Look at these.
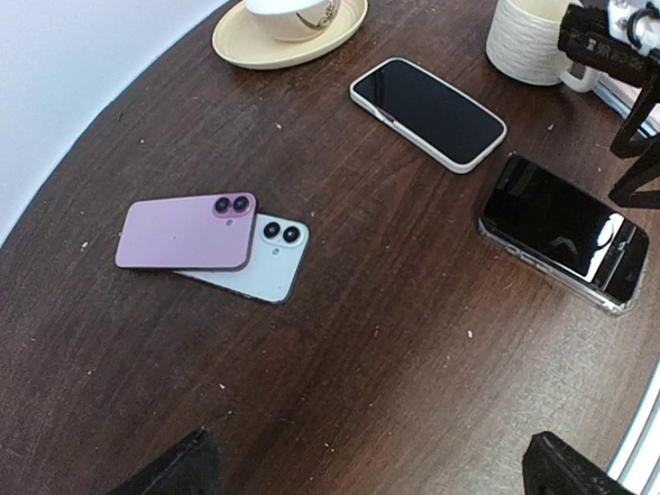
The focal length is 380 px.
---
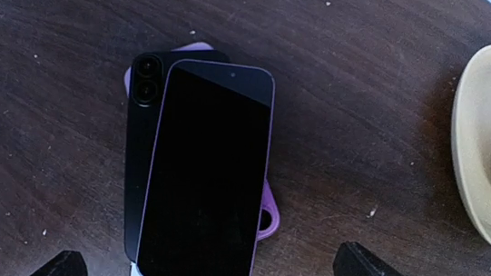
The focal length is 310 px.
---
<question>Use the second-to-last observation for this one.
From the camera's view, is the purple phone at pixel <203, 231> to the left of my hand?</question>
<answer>Yes.</answer>
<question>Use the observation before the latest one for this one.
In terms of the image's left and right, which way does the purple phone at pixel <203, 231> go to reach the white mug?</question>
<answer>right</answer>
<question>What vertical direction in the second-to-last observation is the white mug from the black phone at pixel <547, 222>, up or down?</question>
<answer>up</answer>
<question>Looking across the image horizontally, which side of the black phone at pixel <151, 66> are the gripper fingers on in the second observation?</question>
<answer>right</answer>
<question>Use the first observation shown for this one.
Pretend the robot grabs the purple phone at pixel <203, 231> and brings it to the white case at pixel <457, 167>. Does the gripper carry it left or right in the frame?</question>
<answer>right</answer>
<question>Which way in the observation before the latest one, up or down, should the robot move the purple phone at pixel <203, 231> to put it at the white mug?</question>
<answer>up</answer>
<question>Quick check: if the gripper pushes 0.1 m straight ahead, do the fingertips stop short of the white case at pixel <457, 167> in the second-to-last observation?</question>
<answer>Yes.</answer>
